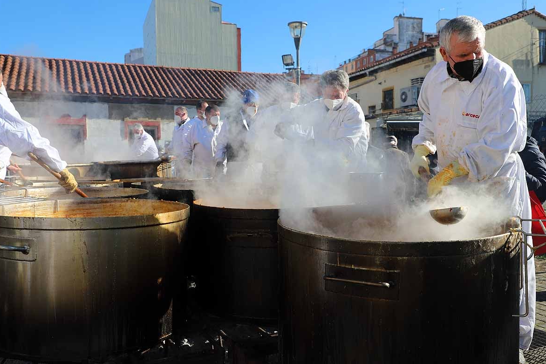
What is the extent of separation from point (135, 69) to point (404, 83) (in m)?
14.9

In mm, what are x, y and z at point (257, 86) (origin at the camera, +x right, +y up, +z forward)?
(-759, 4795, 20941)

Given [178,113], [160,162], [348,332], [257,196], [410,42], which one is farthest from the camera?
[410,42]

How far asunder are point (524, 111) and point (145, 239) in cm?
240

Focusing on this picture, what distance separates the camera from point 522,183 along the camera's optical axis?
274 cm

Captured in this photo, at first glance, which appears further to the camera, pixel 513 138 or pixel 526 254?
pixel 513 138

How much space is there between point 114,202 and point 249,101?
3768mm

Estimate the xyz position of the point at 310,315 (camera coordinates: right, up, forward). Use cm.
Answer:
(16, -56, 176)

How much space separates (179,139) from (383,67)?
1891cm

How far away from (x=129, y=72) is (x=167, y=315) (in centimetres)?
1893

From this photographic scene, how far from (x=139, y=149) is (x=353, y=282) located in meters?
10.1

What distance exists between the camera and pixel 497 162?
2.34 metres

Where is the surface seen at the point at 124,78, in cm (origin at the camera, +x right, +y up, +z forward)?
(-665, 464, 1864)

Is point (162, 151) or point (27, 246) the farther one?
point (162, 151)

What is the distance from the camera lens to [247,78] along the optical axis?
73.1 feet

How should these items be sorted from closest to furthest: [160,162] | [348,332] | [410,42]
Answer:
1. [348,332]
2. [160,162]
3. [410,42]

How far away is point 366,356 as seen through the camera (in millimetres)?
1605

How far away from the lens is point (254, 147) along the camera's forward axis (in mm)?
6165

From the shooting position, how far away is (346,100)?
4.43m

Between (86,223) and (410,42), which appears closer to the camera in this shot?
(86,223)

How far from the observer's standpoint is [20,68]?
1736cm

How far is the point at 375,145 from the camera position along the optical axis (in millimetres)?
11599

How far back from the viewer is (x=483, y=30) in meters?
2.48
